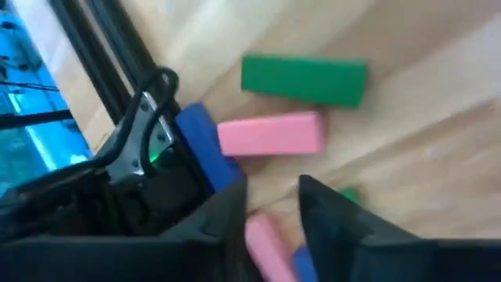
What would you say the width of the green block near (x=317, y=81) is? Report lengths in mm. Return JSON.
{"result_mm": 24}
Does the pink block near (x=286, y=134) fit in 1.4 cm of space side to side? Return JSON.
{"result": false}
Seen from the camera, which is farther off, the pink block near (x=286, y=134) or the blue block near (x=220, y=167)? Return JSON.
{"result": "blue block"}
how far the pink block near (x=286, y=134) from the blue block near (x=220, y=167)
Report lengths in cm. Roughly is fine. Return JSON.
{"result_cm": 6}
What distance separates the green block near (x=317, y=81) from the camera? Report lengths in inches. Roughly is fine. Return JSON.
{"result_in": 6}
